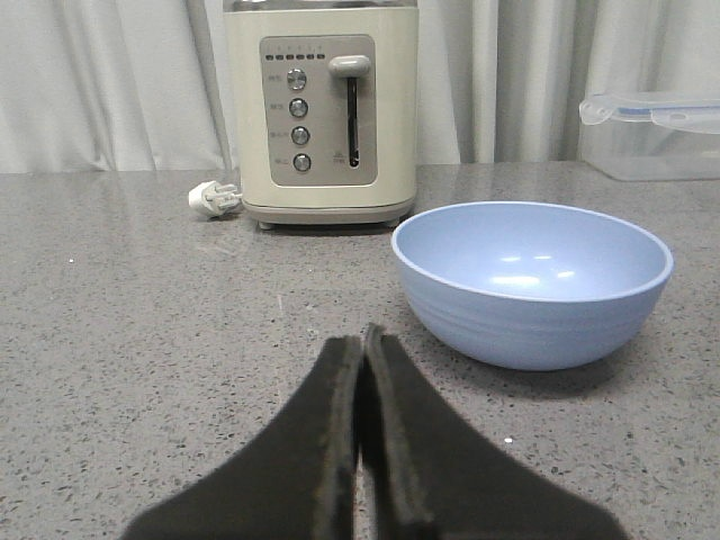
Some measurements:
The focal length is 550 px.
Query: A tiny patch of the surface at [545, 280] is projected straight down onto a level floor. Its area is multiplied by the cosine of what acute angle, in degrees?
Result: 40 deg
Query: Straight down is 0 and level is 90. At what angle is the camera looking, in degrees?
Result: 66 deg
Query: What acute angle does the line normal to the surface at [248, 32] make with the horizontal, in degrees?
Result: 2 deg
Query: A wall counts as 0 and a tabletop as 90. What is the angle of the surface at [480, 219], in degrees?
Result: 20 deg
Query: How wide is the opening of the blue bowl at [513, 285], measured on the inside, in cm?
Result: 12.9 cm
